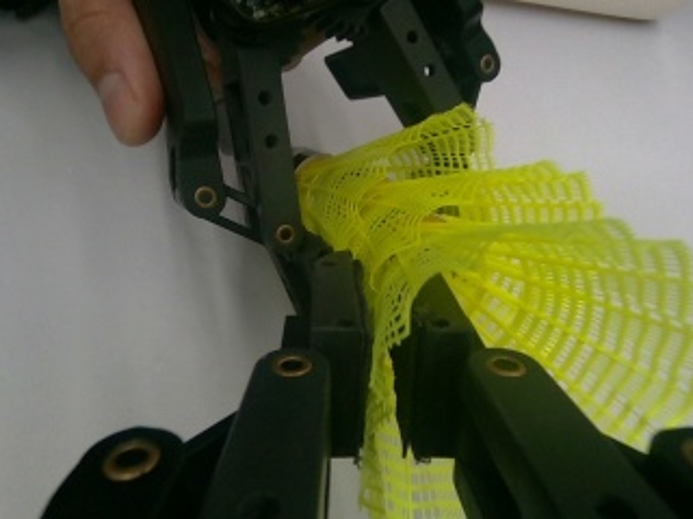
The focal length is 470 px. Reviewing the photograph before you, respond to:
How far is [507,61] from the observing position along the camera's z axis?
26.3 centimetres

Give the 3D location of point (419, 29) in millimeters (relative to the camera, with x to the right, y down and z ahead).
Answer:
(20, -63, 128)

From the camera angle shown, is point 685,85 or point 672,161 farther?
point 685,85

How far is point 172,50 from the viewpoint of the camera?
0.334 ft

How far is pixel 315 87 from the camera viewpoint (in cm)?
21.5

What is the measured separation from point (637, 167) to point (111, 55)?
0.26 metres

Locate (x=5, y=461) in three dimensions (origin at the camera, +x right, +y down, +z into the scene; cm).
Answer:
(-9.2, 5.5, 12.4)

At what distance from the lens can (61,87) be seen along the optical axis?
17.8 centimetres

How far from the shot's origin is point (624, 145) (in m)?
0.26

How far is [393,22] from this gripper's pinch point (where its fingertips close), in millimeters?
71

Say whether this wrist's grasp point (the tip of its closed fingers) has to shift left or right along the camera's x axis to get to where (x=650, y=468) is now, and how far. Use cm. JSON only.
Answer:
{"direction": "right", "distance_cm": 3.0}

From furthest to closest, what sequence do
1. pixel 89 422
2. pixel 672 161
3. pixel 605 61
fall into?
pixel 605 61 → pixel 672 161 → pixel 89 422

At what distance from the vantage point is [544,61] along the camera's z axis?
0.896ft

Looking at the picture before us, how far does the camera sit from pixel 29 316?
0.462 ft

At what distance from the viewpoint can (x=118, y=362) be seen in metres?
0.14

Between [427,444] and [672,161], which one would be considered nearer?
[427,444]

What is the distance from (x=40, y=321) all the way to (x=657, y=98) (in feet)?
1.12

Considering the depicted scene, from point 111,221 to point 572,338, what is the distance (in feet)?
0.48

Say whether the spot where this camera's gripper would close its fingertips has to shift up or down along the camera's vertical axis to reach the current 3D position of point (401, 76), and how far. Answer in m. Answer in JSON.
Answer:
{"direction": "up", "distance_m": 0.058}

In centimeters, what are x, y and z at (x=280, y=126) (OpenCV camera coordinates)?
(-1.6, -3.3, 11.5)

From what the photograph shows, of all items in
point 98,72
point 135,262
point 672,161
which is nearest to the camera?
point 98,72

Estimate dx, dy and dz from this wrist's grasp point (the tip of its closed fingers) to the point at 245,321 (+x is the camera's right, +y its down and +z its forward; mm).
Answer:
(-40, 15, 47)

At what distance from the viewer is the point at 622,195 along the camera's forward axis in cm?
24.2

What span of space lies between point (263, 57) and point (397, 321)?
0.07 m

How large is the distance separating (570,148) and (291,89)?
0.481 ft

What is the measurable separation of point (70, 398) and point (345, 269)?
100mm

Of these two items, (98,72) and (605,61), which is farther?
(605,61)
